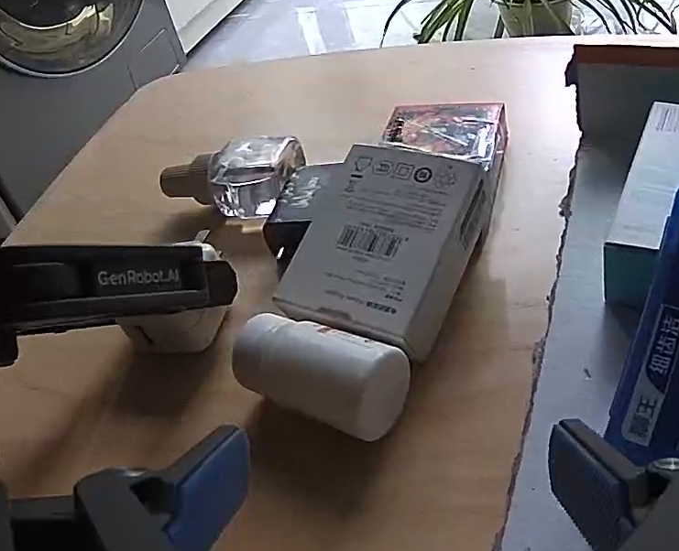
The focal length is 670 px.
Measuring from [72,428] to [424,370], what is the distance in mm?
145

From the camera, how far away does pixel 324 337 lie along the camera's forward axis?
0.220 m

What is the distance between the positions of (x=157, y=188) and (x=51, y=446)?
177mm

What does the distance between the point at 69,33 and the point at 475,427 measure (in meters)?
1.097

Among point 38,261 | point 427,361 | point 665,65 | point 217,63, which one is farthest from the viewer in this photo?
point 217,63

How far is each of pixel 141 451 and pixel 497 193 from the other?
0.188 m

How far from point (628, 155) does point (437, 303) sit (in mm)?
129

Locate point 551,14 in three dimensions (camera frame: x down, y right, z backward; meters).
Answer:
(-0.422, 0.334, -1.007)

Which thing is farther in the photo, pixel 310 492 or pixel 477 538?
pixel 310 492

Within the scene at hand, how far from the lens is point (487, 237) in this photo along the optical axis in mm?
281

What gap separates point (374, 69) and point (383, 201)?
20.2 centimetres

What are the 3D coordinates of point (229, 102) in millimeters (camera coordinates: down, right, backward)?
(-115, -74, -444)

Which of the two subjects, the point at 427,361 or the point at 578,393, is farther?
the point at 427,361

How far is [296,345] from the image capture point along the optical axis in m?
0.221

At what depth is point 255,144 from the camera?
337 mm

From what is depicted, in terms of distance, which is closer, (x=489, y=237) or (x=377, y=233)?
(x=377, y=233)

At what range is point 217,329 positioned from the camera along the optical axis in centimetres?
27.3

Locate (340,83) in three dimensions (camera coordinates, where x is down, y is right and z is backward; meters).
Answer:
(-0.121, 0.000, -0.423)

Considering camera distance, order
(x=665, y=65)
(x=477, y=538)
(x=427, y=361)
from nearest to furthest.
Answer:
(x=477, y=538)
(x=427, y=361)
(x=665, y=65)

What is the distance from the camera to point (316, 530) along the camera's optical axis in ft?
0.669

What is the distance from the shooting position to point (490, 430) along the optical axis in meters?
0.214

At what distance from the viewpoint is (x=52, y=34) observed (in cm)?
103.6

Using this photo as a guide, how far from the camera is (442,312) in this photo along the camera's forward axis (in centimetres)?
24.3
